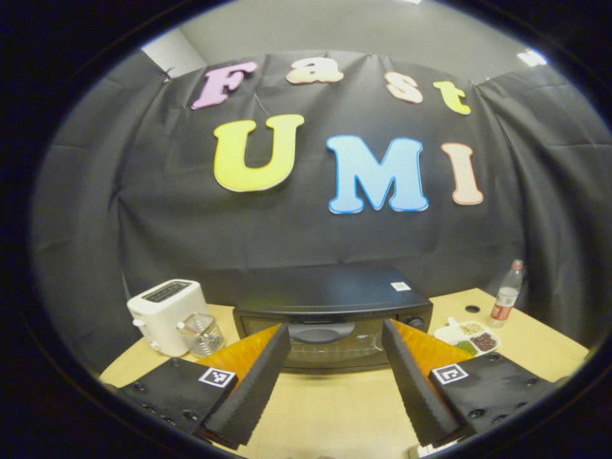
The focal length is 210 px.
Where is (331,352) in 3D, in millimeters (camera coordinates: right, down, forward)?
(40, 264, 317)

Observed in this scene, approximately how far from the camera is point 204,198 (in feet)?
2.218

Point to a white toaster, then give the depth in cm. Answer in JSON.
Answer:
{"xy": [167, 313], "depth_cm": 35.8}

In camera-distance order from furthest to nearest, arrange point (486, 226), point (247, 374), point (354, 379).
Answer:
1. point (486, 226)
2. point (354, 379)
3. point (247, 374)

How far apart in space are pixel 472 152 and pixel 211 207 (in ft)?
3.766

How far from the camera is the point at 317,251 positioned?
2.262 ft

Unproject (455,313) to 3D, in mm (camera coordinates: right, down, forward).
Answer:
(476, 312, 475)

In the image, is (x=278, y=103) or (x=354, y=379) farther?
(x=278, y=103)

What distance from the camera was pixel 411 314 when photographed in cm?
29.2

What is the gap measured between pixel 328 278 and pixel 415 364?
15.73 inches

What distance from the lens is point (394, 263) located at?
675 millimetres

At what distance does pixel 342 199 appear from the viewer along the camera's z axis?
67.8cm

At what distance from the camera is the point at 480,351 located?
251 mm

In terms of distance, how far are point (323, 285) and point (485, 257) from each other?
30.65 inches

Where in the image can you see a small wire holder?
[201, 335]

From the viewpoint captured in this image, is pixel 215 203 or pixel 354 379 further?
pixel 215 203

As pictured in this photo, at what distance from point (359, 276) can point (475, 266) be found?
2.044 feet

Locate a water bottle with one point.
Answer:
(503, 302)

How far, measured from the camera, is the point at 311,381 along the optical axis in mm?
315

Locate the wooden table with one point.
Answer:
(331,408)

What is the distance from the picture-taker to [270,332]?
129 mm

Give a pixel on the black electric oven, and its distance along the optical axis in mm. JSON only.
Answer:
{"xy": [331, 303], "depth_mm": 331}

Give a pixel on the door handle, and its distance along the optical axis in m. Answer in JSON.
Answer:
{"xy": [323, 331], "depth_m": 0.273}
